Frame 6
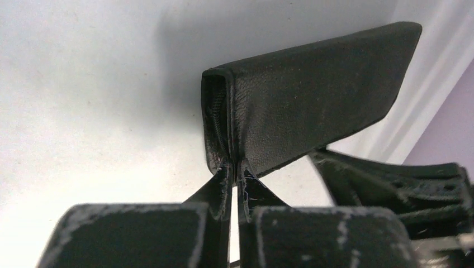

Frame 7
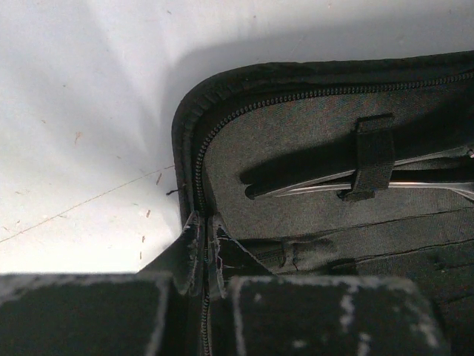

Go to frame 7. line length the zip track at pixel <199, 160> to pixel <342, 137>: 0.063 metres
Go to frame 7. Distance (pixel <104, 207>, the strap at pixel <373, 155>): 0.119 metres
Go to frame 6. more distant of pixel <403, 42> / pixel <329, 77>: pixel <403, 42>
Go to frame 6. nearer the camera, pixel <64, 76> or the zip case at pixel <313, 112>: pixel <64, 76>
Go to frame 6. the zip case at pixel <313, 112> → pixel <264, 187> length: 0.101 metres
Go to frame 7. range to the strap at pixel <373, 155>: 0.137 metres
